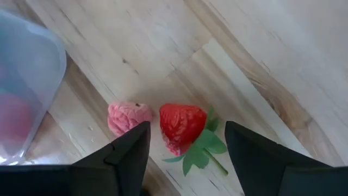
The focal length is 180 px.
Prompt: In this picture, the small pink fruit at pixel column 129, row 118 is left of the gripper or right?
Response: For the small pink fruit at pixel column 129, row 118, it's left.

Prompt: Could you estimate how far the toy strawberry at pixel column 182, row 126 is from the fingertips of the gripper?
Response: approx 0.017 meters

